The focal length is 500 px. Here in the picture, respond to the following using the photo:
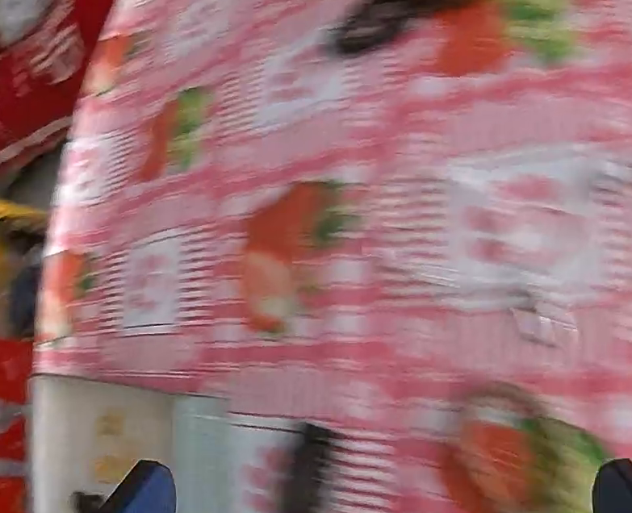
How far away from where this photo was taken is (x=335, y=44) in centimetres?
28.2

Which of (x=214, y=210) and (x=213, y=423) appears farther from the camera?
(x=214, y=210)

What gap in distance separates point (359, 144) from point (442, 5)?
96 mm

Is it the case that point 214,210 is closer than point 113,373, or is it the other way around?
point 214,210

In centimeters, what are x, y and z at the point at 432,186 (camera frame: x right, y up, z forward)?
(5.3, 3.3, 22.6)

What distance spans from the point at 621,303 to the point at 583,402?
41 millimetres

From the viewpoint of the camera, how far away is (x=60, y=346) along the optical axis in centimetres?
38.7

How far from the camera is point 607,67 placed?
0.189m

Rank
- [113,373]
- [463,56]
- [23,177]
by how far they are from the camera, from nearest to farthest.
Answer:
[463,56] → [113,373] → [23,177]

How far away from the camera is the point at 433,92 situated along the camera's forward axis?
0.240 m

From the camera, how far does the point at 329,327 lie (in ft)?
0.786

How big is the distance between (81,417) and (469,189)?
0.330m

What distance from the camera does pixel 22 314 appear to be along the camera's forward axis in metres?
0.633

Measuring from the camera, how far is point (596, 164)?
0.598ft

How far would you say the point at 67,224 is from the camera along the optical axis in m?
0.412

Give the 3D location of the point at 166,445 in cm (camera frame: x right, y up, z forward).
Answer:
(-9.6, -11.4, 28.3)

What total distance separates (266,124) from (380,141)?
8.9 cm

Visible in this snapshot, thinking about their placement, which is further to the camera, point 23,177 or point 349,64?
point 23,177

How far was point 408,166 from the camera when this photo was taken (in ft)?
0.777

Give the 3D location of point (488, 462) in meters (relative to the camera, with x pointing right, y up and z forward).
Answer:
(0.068, -0.082, 0.177)

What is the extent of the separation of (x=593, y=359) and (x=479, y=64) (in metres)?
0.153

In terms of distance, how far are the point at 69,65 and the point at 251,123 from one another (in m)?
1.202

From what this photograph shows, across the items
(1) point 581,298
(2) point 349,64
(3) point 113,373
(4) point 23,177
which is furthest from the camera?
(4) point 23,177
